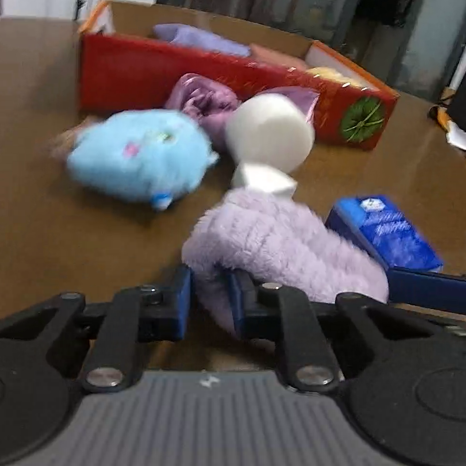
Q1. I need the round white sponge @ (267, 131) at the blue plush @ (153, 157). Do I move it left or right in the picture?
A1. Left.

Q2. Which way must the blue plush @ (153, 157) move to reach the fluffy lilac towel @ (264, 235), left or right?
A2. Right.

Q3. Up or down: where is the blue plush @ (153, 157) in the image relative to the red box @ (128, 70)?
A3. Down.

Q4. For the fluffy lilac towel @ (264, 235) to reach the red box @ (128, 70), which vertical direction in the image does it need to move?
A4. Up.

Q5. Right or left? Which way must the red box @ (128, 70) be moved for it to appear horizontally centred in the photo?
A5. Right.

Q6. Compared with 200 mm, is the blue plush @ (153, 157) wider?
A6. No.

Q7. Does the round white sponge @ (267, 131) come in narrower than 30 mm?
A7. No.

Q8. Benchmarked against the fluffy lilac towel @ (264, 235), is the red box @ (128, 70) farther or closer from the viewer's standpoint?
A8. Farther.

